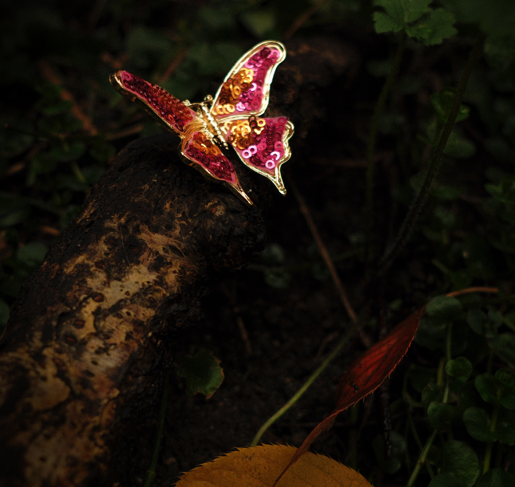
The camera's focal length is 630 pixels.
(1) Measure the straight-line distance from the sequined butterfly ornament at (224, 119) to the pink sequin wing at (154, 100). Give it in metres. Round it. Just the number.
Solution: 0.03
(2) Tell me how wide the sequined butterfly ornament is. Give it in metres. Round it. Just the number.
Solution: 0.06
